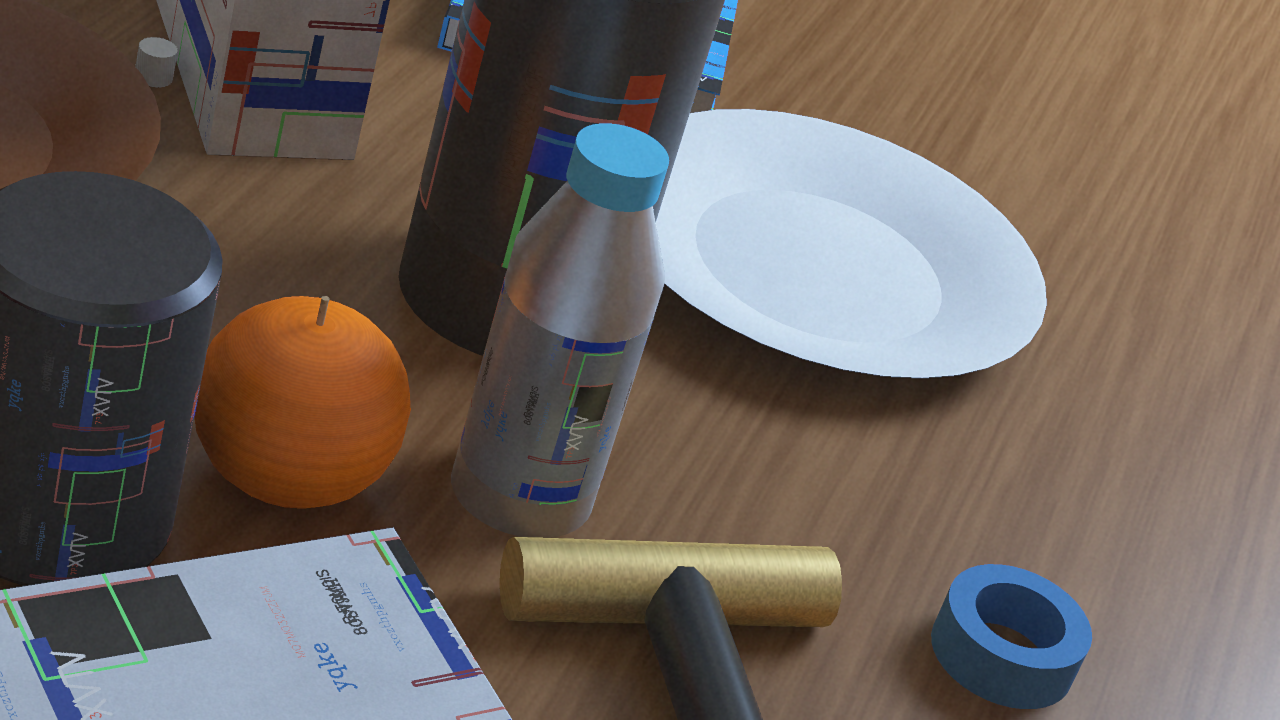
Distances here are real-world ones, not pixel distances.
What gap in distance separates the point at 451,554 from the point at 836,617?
0.133 m

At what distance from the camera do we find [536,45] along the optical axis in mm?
842

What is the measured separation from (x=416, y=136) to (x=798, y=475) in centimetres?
23.2

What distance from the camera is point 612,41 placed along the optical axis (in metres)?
0.837

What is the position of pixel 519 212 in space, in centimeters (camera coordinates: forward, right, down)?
(87.8, -4.2, -5.2)

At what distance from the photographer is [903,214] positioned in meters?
1.058

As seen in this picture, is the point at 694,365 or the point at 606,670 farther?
the point at 694,365

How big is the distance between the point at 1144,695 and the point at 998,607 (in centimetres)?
5.8

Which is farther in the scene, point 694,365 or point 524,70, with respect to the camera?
point 694,365

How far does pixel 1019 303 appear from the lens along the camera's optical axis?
1.009 m

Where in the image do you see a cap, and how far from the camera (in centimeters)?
[156,61], 99.5 centimeters

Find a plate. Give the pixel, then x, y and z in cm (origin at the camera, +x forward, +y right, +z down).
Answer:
(843, 248), at (103.1, 8.4, -4.6)

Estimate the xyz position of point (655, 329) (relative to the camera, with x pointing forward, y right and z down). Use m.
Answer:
(0.956, 0.006, -0.012)

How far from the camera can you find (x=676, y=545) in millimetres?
815

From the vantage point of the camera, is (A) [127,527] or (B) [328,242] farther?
(B) [328,242]

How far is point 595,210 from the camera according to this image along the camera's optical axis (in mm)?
777

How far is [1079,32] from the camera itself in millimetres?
1263

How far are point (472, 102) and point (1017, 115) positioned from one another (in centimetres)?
38.5

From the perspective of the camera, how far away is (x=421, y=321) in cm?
92.2
